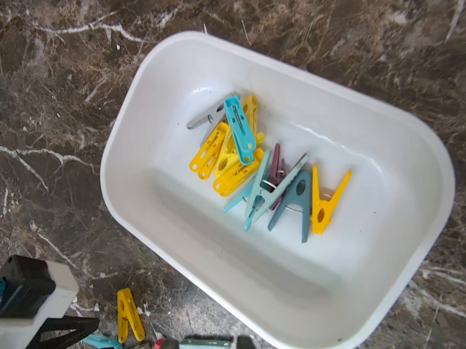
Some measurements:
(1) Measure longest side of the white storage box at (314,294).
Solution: 24 cm.
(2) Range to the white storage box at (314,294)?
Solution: 22 cm.
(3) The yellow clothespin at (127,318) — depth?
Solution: 29 cm.
